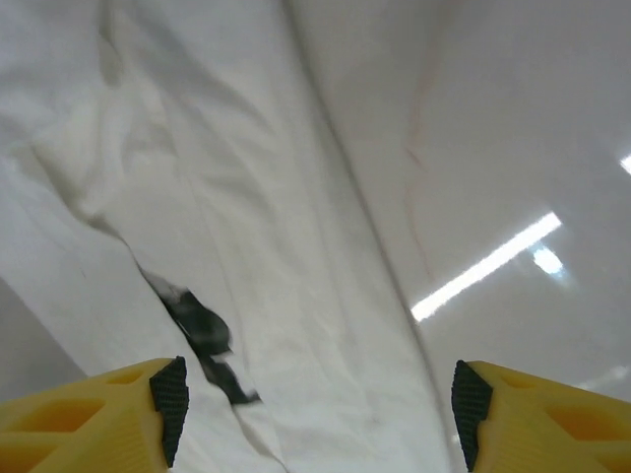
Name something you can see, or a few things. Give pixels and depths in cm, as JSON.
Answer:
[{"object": "white t-shirt", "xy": [257, 217], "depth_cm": 19.5}]

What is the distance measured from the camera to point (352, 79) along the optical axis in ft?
0.50

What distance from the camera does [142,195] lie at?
20.7 cm

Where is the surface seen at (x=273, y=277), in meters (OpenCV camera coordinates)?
(-0.022, 0.022, 0.211)

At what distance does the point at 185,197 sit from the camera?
20.0cm

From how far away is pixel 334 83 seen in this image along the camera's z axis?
0.508 ft

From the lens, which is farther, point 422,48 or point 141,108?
point 141,108

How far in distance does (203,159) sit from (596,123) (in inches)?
6.23

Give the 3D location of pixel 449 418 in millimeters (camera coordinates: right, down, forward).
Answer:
(78, 105, 229)

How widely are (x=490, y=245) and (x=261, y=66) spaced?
0.12 meters

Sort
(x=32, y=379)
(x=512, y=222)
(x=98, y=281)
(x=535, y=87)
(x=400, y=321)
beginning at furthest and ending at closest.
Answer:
1. (x=32, y=379)
2. (x=98, y=281)
3. (x=400, y=321)
4. (x=512, y=222)
5. (x=535, y=87)

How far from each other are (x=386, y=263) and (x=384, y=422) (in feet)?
0.39

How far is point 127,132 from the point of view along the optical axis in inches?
7.51

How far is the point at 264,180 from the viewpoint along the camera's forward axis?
0.603 ft

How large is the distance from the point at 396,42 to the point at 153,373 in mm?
131

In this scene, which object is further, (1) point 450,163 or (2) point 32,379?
(2) point 32,379

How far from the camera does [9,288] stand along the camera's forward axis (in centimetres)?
28.0

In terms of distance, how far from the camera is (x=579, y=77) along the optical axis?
0.13m
